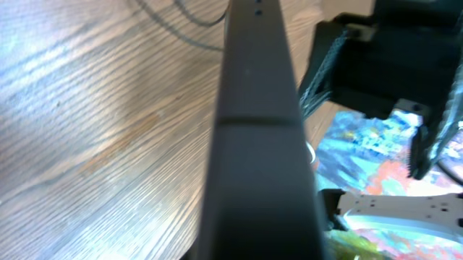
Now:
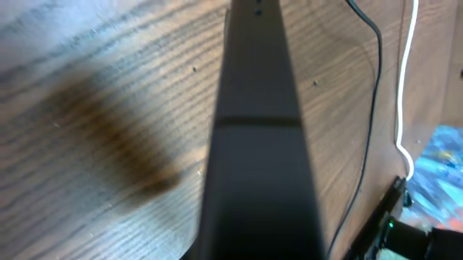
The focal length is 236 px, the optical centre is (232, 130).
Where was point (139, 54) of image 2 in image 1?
[8, 100]
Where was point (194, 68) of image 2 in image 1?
[58, 103]
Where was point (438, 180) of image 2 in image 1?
[350, 157]
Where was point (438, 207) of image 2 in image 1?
[357, 179]
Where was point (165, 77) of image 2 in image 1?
[34, 112]
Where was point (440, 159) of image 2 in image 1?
[346, 139]
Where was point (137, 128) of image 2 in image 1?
[16, 148]
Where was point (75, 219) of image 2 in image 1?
out of view
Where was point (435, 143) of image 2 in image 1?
[340, 126]
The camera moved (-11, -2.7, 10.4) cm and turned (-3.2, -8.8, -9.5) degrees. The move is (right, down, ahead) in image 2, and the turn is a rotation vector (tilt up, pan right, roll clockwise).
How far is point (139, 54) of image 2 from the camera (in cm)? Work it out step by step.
In image 1: (8, 100)
Lens distortion: small
Without the rotation = (8, 100) rotated by (3.2, 8.8, 9.5) degrees = (74, 61)
Shift in x = 74 - 139 = -65 px
Pixels from centre = 74 - 232 = -158 px
Depth = (focal length · move right - pixels from centre · move ahead) / shift = (236 · (-11) - (-158) · 10.4) / (-65) = (-2596 - (-1643.2)) / (-65) = -952.8 / (-65) = 14.7 cm
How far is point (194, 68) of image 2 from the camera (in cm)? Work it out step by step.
In image 1: (58, 103)
Lens distortion: small
Without the rotation = (58, 103) rotated by (3.2, 8.8, 9.5) degrees = (114, 69)
Shift in x = 114 - 194 = -80 px
Pixels from centre = 114 - 232 = -118 px
Depth = (focal length · move right - pixels from centre · move ahead) / shift = (236 · (-11) - (-118) · 10.4) / (-80) = (-2596 - (-1227.2)) / (-80) = -1368.8 / (-80) = 17.1 cm
